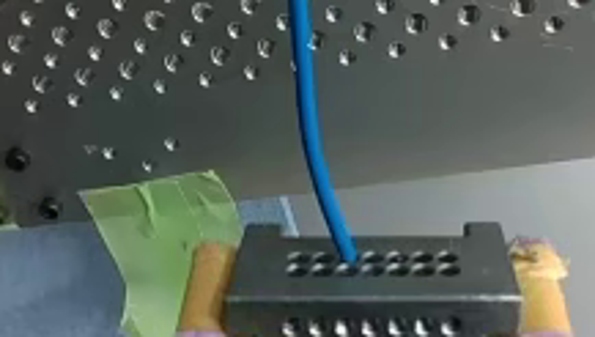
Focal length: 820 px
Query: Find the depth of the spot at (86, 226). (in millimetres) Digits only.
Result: 435
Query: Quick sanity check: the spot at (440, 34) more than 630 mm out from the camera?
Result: No
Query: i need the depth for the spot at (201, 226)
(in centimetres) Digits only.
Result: 39.4
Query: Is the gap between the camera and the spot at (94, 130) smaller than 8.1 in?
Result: No
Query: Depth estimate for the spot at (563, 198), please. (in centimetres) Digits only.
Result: 36.1
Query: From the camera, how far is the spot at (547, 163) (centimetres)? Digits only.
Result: 34.1
